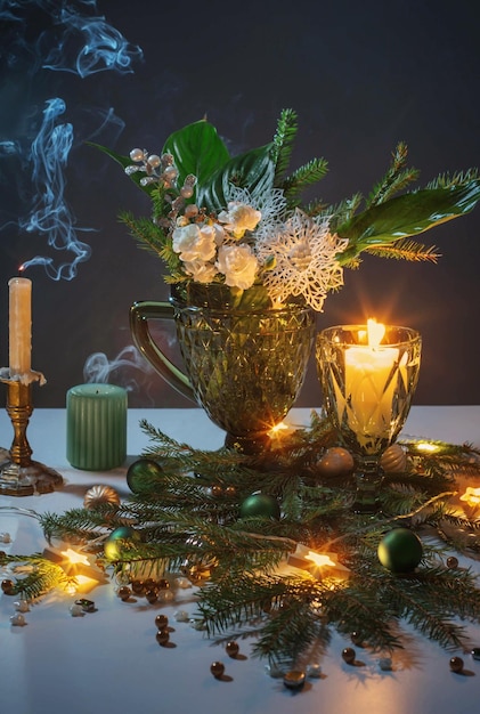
- shallower of the green pillar candle @ x=96, y=427 and the green christmas ball ornament @ x=400, y=550: the green christmas ball ornament
- viewer distance to the mug handle @ x=153, y=348: 1.50 metres
- measured depth of the pine needle sprig @ x=284, y=143: 1.40 metres
- the lit candle @ x=371, y=382 distance to camera: 1.34 metres
- the glass candle holder @ x=368, y=394 observed depth: 1.34 metres
